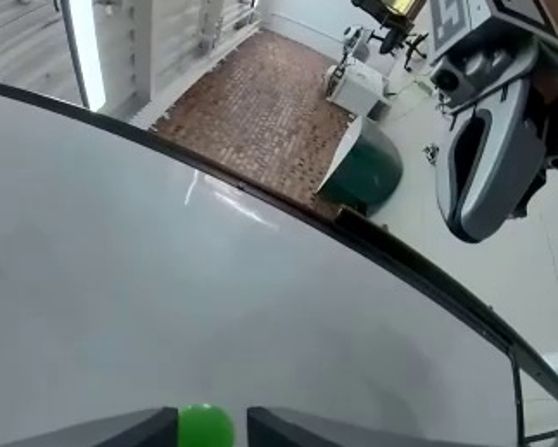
* **depth to the spot at pixel (240, 64):** 4.74 metres
* **depth to the spot at pixel (202, 130):** 3.35 metres
* **depth to the spot at pixel (349, 188):** 3.22 metres
* **depth to the spot at pixel (437, 256):** 2.06 metres
* **depth to the spot at pixel (230, 92):** 4.05 metres
